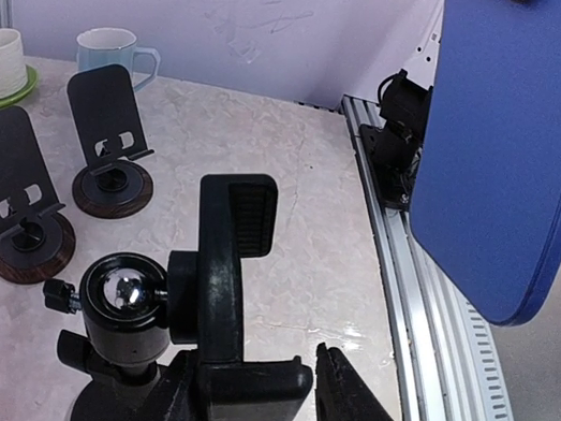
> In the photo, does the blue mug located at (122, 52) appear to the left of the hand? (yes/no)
Yes.
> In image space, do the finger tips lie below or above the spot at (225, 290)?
Below.
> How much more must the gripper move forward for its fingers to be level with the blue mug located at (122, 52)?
About 0.413m.
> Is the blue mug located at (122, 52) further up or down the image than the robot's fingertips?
Up.
